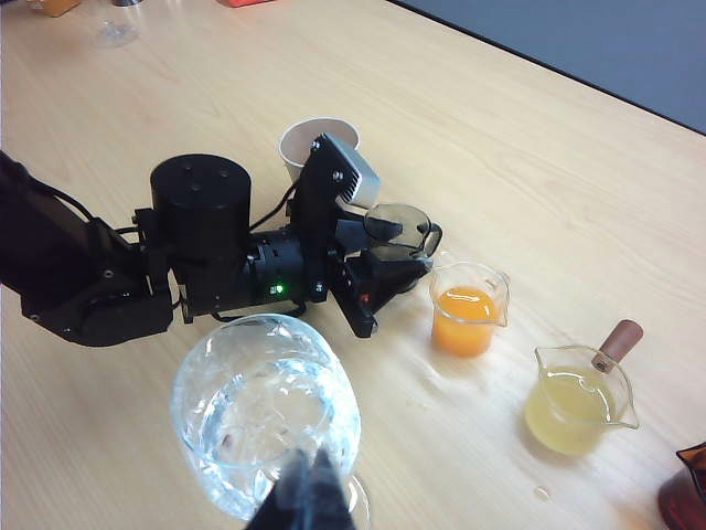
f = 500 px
To drag the beige paper cup near (296, 148) across to the goblet, does it go up or down in the image?
down
To get to the goblet, what vertical direction in the photo does the measuring cup near (400, 231) need to move in?
down
Along the horizontal axis, is the end effector right of the goblet?
Yep.
Given that the measuring cup near (400, 231) won't move, must the goblet go left or right to reach it?
right
Determine whether the beige paper cup near (296, 148) must be displaced right or left in the image frame to align with the gripper.
right
i need to know: does the beige paper cup near (296, 148) go farther from the camera or closer to the camera when it's moved to the goblet?
closer
